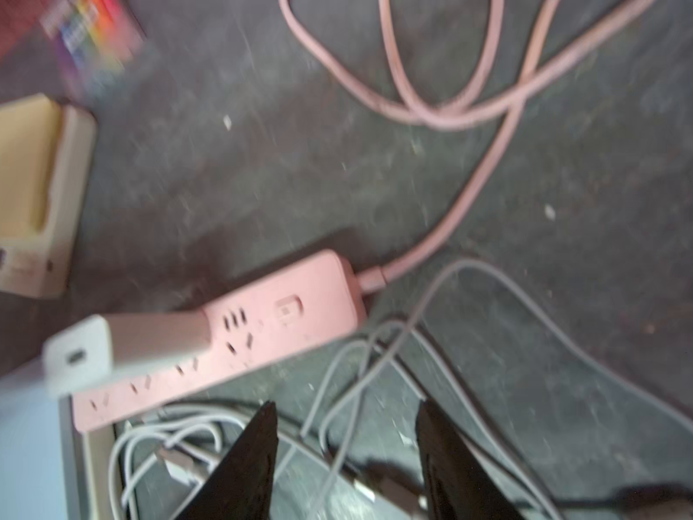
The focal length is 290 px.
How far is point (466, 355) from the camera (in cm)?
15.9
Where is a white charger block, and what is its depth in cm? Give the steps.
Pixel: (112, 347)
Opposite edges: (117, 314), (133, 376)
Size in pixels = sqrt((133 - 117)^2 + (376 - 314)^2) = 64 px
True size ≈ 2.9 cm
Depth = focal length * true size / size in pixels = 290 * 2.9 / 64 = 13.1 cm
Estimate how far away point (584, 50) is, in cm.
14.8
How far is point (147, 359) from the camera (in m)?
0.143
